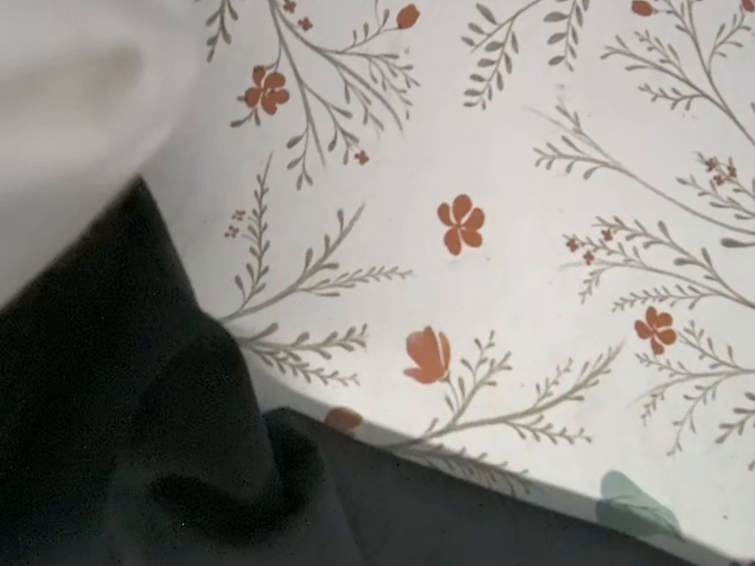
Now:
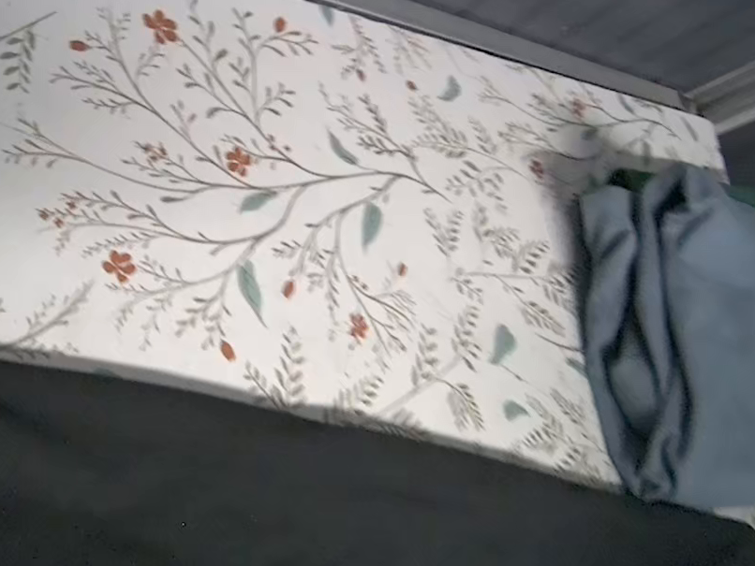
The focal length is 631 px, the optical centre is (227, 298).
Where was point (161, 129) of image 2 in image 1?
[734, 138]
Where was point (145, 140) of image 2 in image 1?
[711, 153]
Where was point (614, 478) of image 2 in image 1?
out of view
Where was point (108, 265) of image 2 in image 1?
[642, 327]
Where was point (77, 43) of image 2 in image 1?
[640, 4]
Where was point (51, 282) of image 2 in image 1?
[570, 339]
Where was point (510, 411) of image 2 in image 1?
out of view
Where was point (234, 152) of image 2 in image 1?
out of view
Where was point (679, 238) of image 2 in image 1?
out of view
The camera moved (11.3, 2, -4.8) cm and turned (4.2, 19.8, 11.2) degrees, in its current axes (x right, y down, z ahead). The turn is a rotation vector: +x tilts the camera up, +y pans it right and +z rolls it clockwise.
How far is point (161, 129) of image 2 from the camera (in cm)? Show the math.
Same point in image 1: (734, 138)
Lens distortion: small, but non-square pixels can throw off triangulation
Estimated depth ≈ 31.4 cm
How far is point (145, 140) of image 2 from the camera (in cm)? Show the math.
Same point in image 1: (711, 153)
Lens distortion: small, but non-square pixels can throw off triangulation
Estimated depth ≈ 30.8 cm
